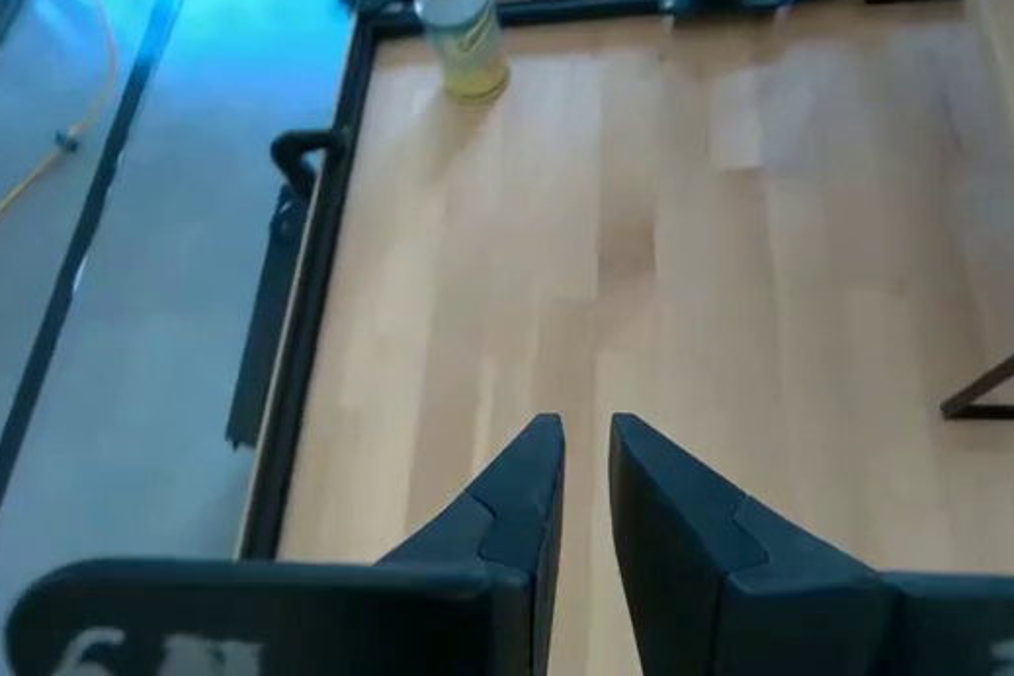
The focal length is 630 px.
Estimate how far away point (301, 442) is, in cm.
51.5
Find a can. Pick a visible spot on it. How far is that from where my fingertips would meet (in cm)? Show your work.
Where the fingertips would meet: at (583, 442), depth: about 11.0 cm
Can: at (456, 12), depth: about 54.6 cm
Ahead = object depth - fingertip depth = 54.6 - 11.0 = 43.6 cm
Right of the fingertips: about -7.0 cm
Down from the fingertips: about -29.6 cm
Distance = sqrt(ahead^2 + right^2 + down^2) = sqrt(43.6^2 + (-7.0)^2 + (-29.6)^2) = 53.2 cm
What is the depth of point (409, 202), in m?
0.593
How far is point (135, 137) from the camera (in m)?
1.898
